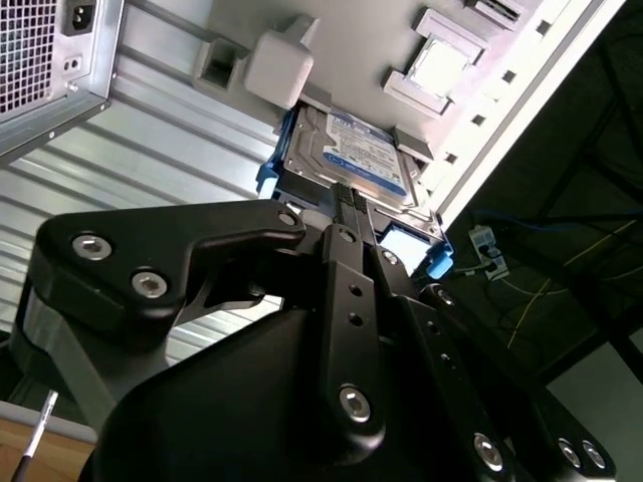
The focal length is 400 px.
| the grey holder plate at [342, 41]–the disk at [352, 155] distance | 0.109 m |
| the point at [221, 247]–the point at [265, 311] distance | 0.399 m |
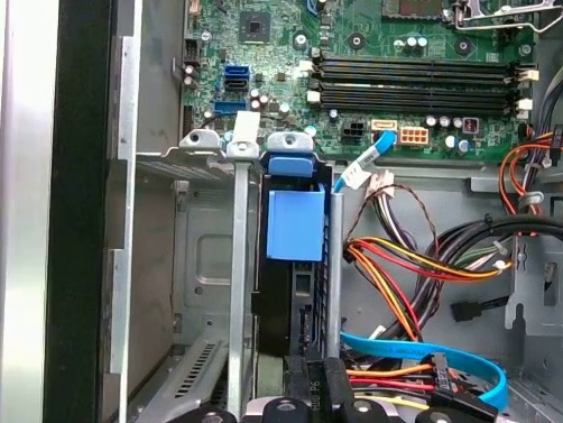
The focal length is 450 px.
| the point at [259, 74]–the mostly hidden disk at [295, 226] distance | 0.171 m |
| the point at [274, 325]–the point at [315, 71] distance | 0.187 m |
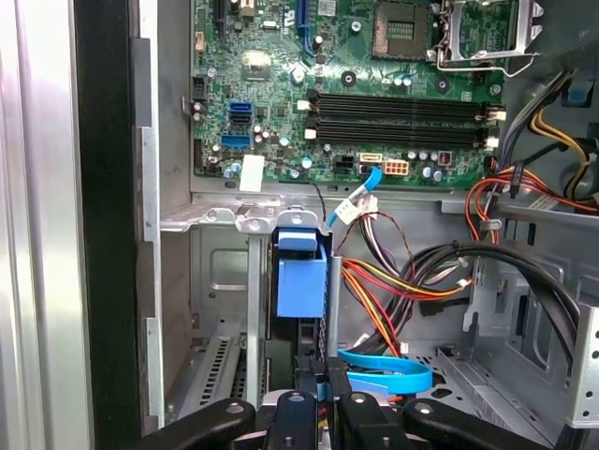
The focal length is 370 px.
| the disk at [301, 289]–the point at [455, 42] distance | 0.238 m |
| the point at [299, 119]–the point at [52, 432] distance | 0.359 m |
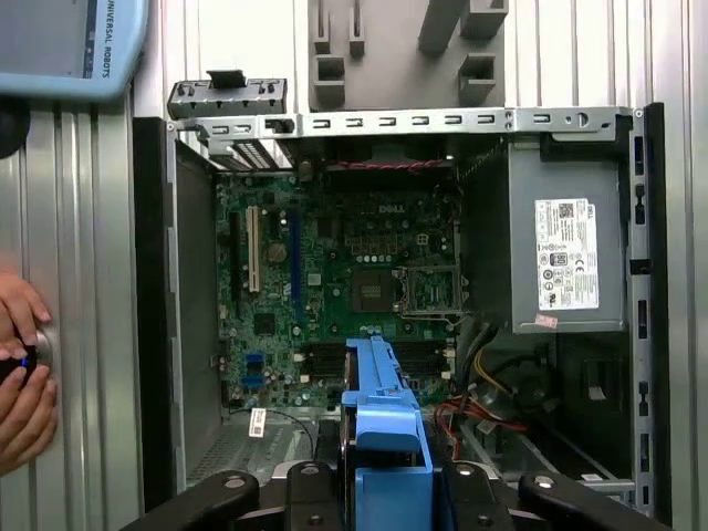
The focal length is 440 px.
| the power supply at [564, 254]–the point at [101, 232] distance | 0.453 m |
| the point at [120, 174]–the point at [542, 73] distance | 0.468 m |
